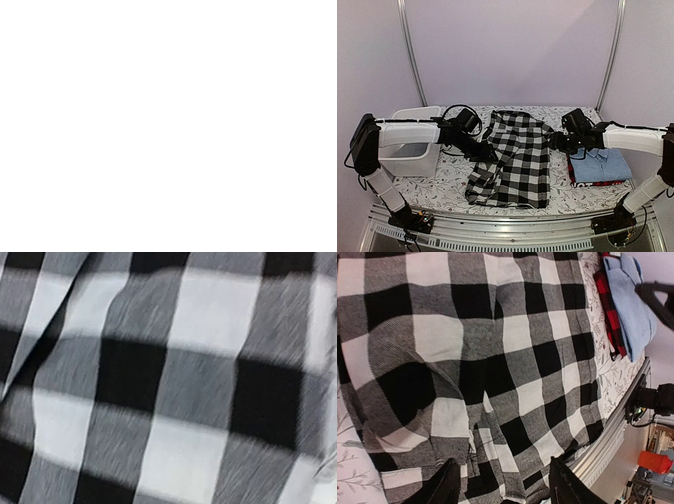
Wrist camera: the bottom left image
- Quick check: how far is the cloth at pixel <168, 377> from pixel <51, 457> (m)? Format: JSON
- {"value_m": 0.088}
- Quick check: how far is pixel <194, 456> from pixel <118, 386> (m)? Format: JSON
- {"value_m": 0.057}
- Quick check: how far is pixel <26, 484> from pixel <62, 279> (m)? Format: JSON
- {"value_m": 0.128}
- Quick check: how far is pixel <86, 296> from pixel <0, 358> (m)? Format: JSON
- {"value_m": 0.066}
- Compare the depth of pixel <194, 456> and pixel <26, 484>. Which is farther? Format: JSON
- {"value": "pixel <26, 484>"}
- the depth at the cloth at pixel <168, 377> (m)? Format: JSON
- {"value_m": 0.198}
